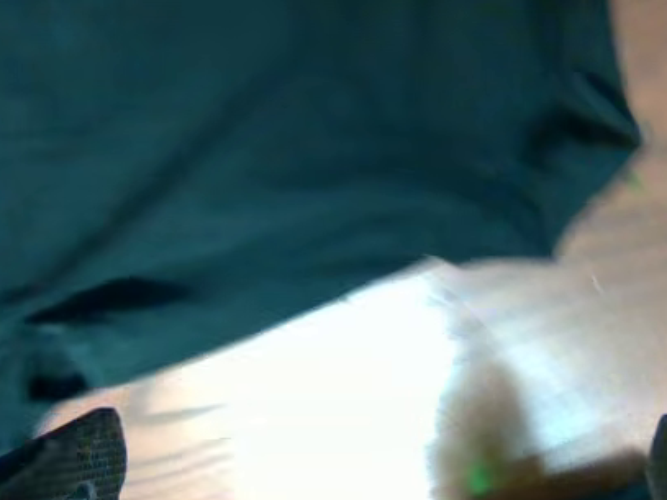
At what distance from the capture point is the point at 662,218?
0.841 feet

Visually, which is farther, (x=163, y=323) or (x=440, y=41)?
(x=163, y=323)

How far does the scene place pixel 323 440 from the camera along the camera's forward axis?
0.312 meters

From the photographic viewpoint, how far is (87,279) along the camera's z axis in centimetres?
28.5

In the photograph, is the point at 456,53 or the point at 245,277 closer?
the point at 456,53

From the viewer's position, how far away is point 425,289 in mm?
279

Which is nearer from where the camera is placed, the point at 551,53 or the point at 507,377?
the point at 551,53

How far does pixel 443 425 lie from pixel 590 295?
0.365 ft

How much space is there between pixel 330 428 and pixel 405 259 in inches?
4.40

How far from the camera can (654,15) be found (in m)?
0.230

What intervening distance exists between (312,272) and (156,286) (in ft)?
0.264

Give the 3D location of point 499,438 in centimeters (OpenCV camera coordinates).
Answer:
(9.8, 11.1, 30.3)

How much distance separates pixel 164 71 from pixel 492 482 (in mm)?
290

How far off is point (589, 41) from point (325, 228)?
15.3 cm

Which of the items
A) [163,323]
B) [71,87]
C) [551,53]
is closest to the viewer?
[551,53]

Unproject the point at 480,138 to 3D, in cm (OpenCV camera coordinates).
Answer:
(7.2, -5.4, 25.2)

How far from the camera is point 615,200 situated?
0.256 m

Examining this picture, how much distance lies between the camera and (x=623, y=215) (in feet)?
0.846

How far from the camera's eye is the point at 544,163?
0.828 feet

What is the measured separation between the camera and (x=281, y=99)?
25.5 cm

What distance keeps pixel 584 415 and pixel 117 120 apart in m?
0.296

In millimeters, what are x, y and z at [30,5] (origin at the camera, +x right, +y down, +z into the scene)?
(-135, -109, 254)

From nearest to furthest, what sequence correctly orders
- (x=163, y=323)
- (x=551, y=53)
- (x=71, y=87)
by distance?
(x=551, y=53)
(x=71, y=87)
(x=163, y=323)
